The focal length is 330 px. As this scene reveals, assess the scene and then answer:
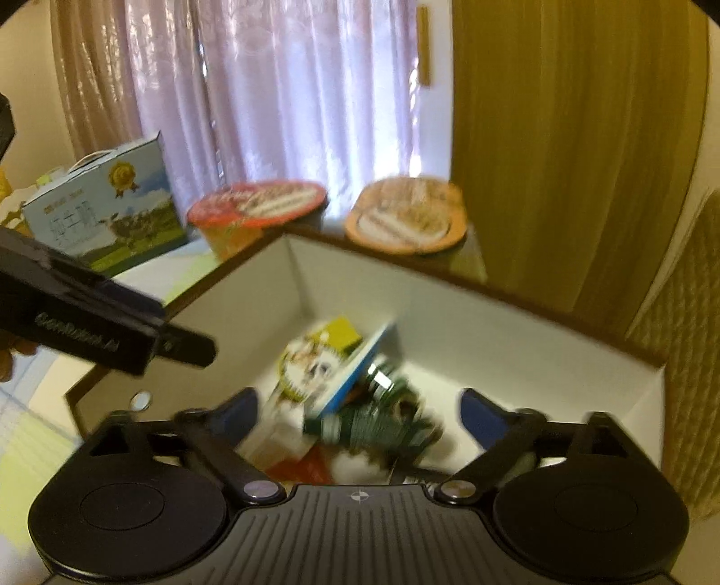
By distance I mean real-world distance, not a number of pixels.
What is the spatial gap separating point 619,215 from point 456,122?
346 mm

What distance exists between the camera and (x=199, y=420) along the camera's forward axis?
0.09 m

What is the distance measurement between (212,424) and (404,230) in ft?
0.90

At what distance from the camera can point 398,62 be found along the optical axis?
934 mm

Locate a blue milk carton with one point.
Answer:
[106,216]

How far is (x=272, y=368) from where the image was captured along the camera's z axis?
1.051 feet

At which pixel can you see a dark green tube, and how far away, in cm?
(378,428), 21.0 cm

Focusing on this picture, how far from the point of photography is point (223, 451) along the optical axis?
0.231ft

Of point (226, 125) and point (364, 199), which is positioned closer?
point (364, 199)

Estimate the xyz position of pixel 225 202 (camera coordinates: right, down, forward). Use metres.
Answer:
(-0.182, -0.149, 0.420)

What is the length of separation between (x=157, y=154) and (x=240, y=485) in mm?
528

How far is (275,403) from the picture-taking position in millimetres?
262

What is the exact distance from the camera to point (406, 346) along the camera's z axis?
0.30 m

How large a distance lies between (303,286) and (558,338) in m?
0.24

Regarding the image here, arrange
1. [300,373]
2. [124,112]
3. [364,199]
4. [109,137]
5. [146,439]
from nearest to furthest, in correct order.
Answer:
1. [146,439]
2. [300,373]
3. [364,199]
4. [124,112]
5. [109,137]

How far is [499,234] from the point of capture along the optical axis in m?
0.52

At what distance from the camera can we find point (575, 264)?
538 mm

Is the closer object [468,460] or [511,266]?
[468,460]

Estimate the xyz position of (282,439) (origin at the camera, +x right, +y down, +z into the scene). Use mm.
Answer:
(-59, 100, 244)
